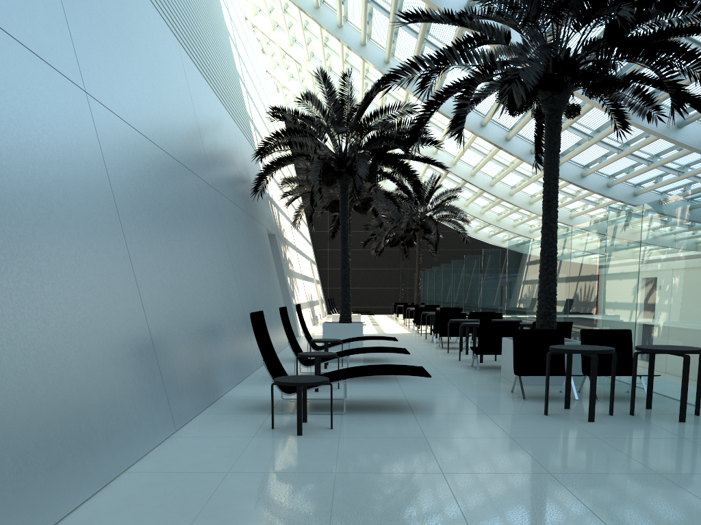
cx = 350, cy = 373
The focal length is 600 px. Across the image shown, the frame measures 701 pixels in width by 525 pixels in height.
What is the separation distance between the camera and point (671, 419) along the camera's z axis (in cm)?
653

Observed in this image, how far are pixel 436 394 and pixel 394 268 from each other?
3193 cm

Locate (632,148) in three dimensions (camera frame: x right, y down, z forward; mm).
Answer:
(7821, -6248, 16570)

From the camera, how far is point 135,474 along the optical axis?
14.8 ft

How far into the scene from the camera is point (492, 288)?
1723 centimetres

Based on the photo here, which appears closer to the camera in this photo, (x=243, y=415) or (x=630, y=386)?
(x=243, y=415)

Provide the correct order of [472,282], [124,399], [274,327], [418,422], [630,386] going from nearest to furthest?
1. [124,399]
2. [418,422]
3. [630,386]
4. [274,327]
5. [472,282]

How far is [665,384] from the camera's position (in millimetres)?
7992

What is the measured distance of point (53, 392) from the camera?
383 centimetres

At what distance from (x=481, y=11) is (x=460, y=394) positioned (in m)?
6.57

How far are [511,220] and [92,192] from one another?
30.2 m

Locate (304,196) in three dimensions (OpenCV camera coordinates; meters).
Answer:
(-2.99, -11.47, 38.66)

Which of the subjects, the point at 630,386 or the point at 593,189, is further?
the point at 593,189

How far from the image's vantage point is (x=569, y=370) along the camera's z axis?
705cm

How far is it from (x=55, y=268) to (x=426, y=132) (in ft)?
41.5

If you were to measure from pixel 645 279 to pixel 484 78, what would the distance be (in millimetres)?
3652

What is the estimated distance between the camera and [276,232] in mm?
18977

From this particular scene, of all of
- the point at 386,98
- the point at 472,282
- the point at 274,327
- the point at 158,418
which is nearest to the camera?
the point at 158,418

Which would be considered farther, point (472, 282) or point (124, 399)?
point (472, 282)

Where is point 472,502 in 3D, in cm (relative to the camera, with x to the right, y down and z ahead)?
(80, 85, 393)

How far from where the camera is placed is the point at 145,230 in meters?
6.33

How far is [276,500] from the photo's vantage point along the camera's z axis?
13.0ft

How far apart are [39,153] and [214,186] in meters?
6.50
